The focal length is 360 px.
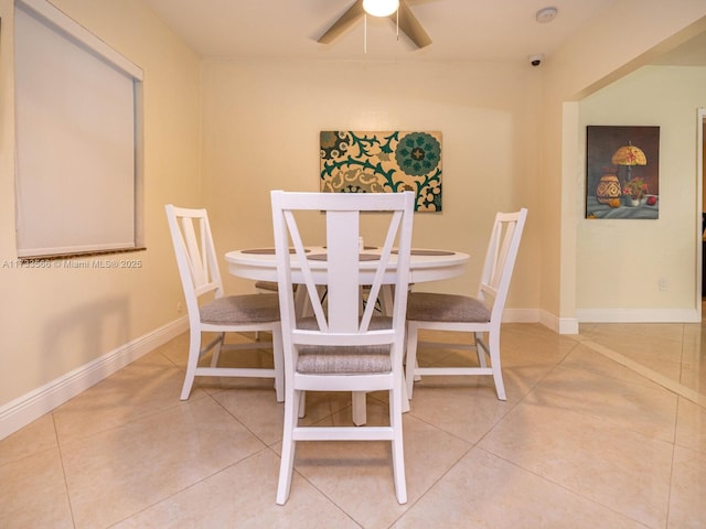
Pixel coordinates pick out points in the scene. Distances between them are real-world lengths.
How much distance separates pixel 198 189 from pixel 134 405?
2.04m

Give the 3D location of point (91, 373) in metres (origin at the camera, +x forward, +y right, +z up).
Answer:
(1.92, -1.41, -0.59)

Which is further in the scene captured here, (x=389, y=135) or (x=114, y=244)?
(x=389, y=135)

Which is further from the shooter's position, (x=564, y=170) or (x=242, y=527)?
(x=564, y=170)

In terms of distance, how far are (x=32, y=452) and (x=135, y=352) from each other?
3.32 feet

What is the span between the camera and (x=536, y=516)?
103 cm

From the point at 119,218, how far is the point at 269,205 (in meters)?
1.26

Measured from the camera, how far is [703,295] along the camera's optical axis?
4512mm

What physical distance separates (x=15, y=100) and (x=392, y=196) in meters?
1.73

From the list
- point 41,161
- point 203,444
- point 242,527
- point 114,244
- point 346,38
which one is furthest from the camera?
point 346,38

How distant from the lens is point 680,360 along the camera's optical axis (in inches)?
90.2

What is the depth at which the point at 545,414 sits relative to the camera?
1.61 metres

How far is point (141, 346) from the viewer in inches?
93.4

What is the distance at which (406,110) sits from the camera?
3242 mm

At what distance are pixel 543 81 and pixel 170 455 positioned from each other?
3.84m

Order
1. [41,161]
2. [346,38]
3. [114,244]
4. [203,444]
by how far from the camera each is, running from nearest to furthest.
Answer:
[203,444], [41,161], [114,244], [346,38]

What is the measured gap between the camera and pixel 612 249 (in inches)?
128

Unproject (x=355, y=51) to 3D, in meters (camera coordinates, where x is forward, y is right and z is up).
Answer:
(3.05, 0.02, 1.84)

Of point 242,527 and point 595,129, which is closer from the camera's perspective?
point 242,527

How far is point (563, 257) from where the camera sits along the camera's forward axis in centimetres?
295

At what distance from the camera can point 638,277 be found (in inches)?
129

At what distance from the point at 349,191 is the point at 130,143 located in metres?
1.68

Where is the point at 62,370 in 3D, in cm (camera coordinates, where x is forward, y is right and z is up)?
(174, -143, -52)
